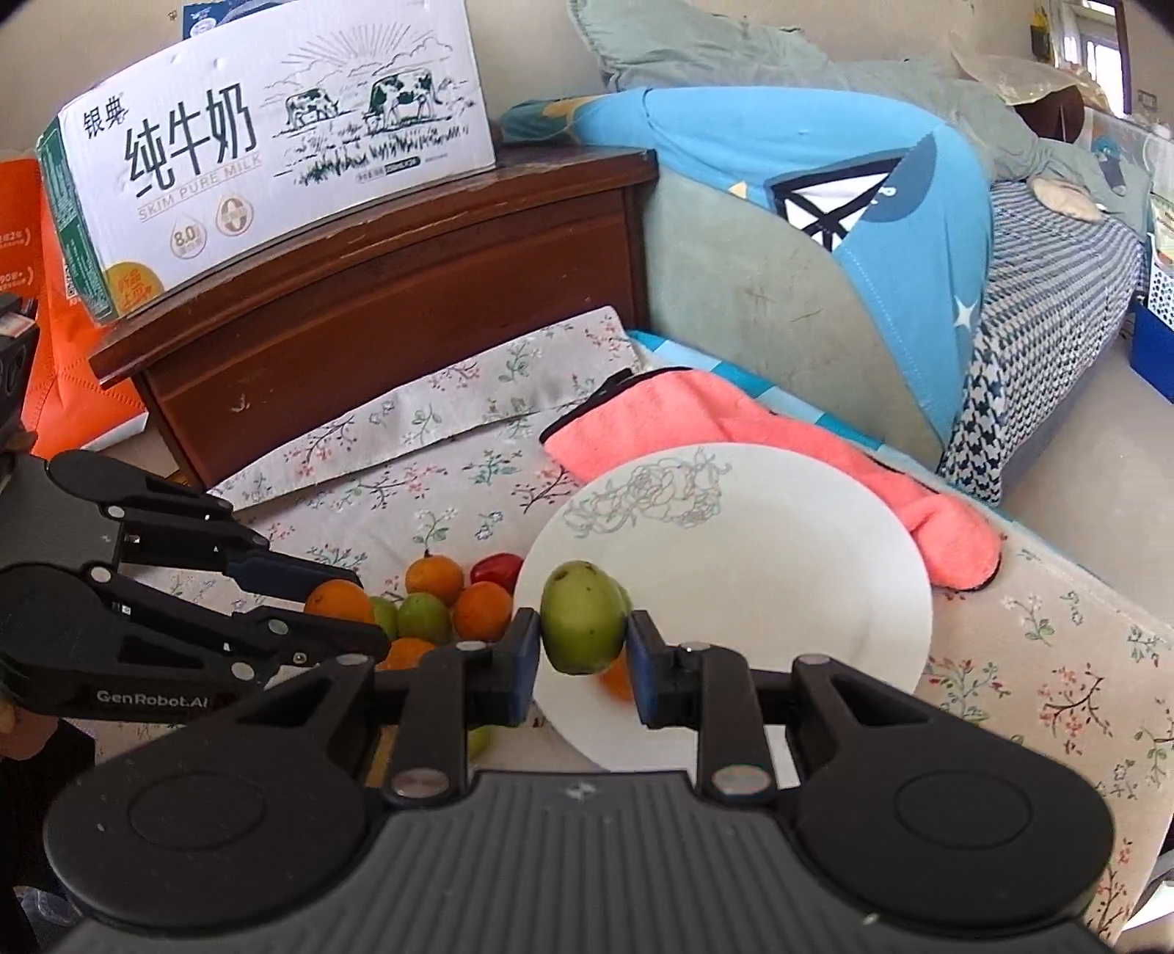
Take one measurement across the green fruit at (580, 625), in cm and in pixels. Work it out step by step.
Actual size ≈ 3.0 cm
Edges: (569, 674), (594, 565)
Apparent size = sqrt((594 - 569)^2 + (674 - 565)^2) = 112 px
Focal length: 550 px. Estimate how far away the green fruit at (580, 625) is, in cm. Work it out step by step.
Distance = focal length * actual size / apparent size = 550 * 3.0 / 112 = 14.7 cm
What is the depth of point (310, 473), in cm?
37.5
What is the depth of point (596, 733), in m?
0.210
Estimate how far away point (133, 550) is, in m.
0.150
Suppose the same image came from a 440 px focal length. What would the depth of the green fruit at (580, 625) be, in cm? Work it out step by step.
Distance = focal length * actual size / apparent size = 440 * 3.0 / 112 = 11.8 cm
